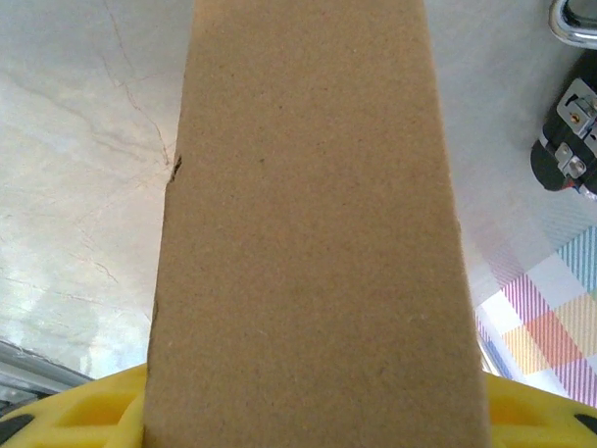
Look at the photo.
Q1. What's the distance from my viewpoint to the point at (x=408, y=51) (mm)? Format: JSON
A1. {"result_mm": 69}

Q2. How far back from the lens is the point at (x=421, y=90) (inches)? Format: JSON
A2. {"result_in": 2.6}

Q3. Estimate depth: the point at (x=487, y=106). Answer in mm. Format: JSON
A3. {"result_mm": 223}

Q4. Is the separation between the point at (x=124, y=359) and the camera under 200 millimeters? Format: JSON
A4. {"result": false}

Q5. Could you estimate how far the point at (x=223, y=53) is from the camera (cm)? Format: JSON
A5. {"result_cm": 7.5}

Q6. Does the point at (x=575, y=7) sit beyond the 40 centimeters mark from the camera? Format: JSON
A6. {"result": false}

